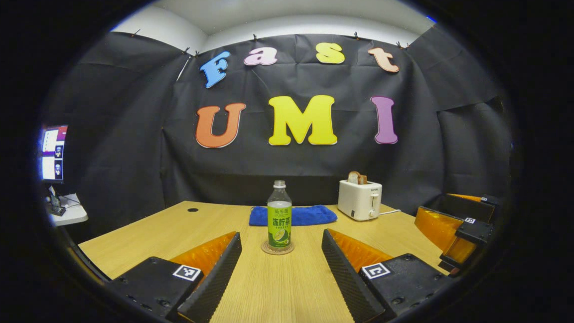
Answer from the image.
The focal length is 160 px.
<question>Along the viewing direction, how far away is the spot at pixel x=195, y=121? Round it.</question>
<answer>31 in</answer>
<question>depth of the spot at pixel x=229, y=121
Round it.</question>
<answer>30 in</answer>
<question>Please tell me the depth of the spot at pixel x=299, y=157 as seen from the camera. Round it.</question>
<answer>30 in</answer>
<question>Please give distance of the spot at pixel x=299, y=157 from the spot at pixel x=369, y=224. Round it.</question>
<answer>18 in</answer>
